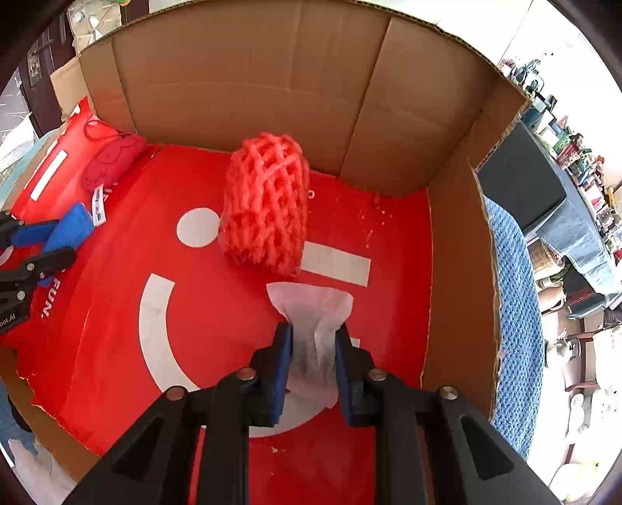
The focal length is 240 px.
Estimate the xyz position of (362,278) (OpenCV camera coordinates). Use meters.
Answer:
(0.033, 0.006, 0.153)

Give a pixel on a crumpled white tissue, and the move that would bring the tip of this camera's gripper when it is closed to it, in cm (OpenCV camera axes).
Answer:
[315,319], offset (0.1, -1.1, -0.6)

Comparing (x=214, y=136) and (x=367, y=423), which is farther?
(x=214, y=136)

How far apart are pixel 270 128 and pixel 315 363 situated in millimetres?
159

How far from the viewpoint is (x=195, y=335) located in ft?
0.398

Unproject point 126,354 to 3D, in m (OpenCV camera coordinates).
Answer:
(-0.114, 0.052, 0.106)

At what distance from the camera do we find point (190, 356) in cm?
11.6

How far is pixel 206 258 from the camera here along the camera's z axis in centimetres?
14.1

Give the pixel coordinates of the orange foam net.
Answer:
(266, 210)

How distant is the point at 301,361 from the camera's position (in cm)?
11.5

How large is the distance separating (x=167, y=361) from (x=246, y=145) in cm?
12.9

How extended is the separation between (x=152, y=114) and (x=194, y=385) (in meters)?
0.221

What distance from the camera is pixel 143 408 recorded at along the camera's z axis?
0.096 m

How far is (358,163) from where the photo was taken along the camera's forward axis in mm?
161

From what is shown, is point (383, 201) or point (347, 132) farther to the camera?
point (383, 201)

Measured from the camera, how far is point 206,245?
14.4 cm

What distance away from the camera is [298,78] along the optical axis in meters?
0.111

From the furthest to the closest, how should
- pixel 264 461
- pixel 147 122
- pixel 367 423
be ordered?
1. pixel 147 122
2. pixel 264 461
3. pixel 367 423

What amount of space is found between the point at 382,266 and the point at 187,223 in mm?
138
